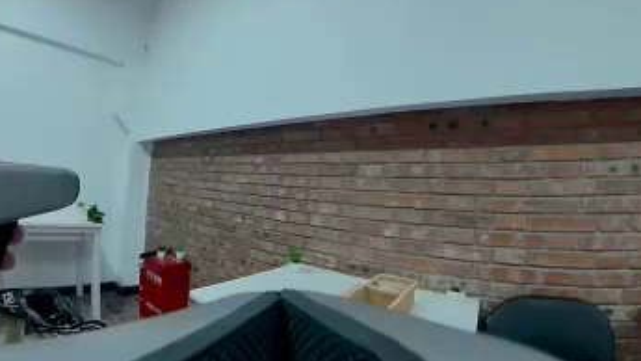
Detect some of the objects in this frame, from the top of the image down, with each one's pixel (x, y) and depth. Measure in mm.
- red toolbox: [164, 276], 1649 mm
- wooden tray: [391, 293], 690 mm

